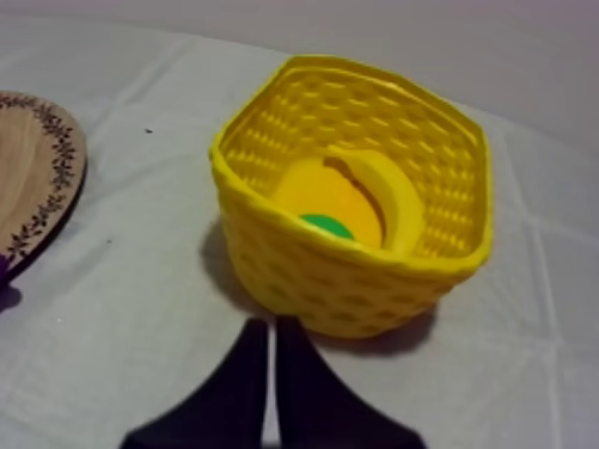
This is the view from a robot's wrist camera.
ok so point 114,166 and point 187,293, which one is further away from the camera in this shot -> point 114,166
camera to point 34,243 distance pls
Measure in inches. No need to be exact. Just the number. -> 12
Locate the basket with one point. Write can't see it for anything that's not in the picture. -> 354,269
